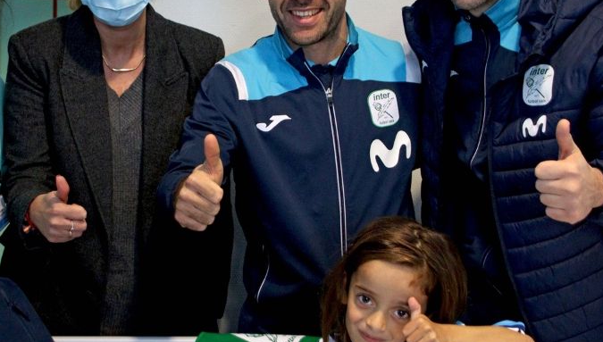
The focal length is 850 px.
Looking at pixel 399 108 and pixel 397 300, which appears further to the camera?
pixel 399 108

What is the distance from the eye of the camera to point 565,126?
5.64 ft

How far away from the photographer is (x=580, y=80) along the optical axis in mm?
1923

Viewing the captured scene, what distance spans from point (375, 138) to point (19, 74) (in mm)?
936

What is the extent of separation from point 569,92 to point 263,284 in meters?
0.84

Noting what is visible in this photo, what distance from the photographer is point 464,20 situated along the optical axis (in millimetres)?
2148

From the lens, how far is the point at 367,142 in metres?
2.10

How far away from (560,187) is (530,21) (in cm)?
47

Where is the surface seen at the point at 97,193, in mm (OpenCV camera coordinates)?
(-520, 57, 2128)

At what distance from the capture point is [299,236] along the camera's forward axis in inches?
80.3

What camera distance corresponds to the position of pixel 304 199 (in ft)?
6.78

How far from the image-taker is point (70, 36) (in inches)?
86.9

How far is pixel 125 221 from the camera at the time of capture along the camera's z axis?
2172mm

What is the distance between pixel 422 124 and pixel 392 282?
1.84 ft

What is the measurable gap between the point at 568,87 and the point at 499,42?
0.70 ft

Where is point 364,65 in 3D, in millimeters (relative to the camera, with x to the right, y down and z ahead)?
(158, -269, 2192)

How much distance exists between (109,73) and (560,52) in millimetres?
1114

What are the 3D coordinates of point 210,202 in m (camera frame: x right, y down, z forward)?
(-0.19, 0.07, 1.76)

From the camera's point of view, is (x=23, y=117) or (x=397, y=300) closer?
(x=397, y=300)

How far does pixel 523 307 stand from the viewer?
196cm
